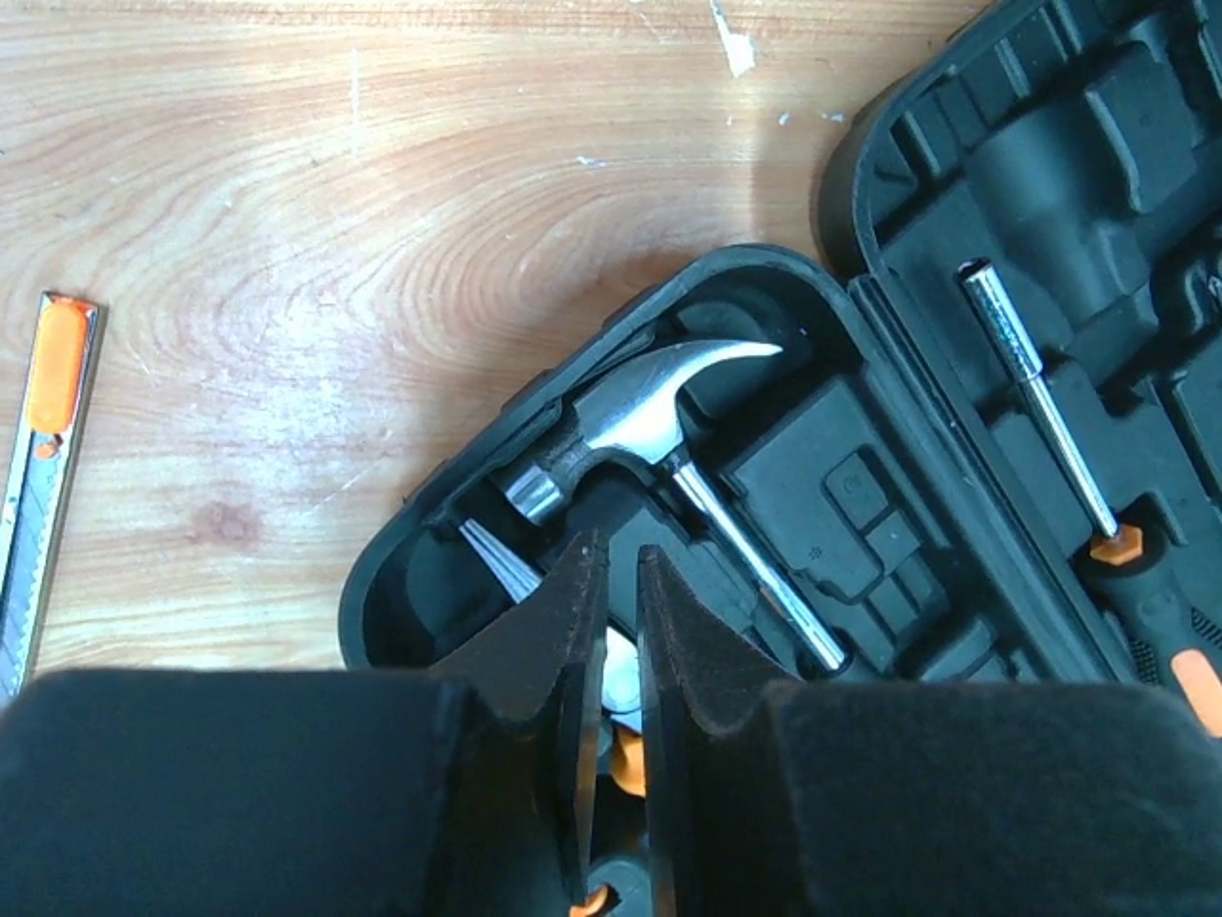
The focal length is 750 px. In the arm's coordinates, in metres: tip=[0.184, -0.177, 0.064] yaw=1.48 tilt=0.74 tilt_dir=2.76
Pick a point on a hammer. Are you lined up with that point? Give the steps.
Hammer: pixel (625, 419)
Going straight down, the gripper lands at: (588, 521)
Offset right in the picture ≈ 0.009 m
Offset up in the picture ≈ 0.024 m
Picture right, in the arm's axes = (cos(yaw), sin(yaw)) = (cos(1.48), sin(1.48)) = (0.091, 0.996)
Picture up, in the arm's axes = (-sin(yaw), cos(yaw)) = (-0.996, 0.091)
Move = offset right × picture right + offset up × picture up = 0.009 × (0.091, 0.996) + 0.024 × (-0.996, 0.091) = (-0.023, 0.011) m
Goal = tip + move = (0.184, -0.177) + (-0.023, 0.011) = (0.161, -0.166) m
Length of the move = √((-0.023)² + 0.011²) = 0.025 m
Lined up (within 0.02 m)? 0.025 ≥ 0.02, so no
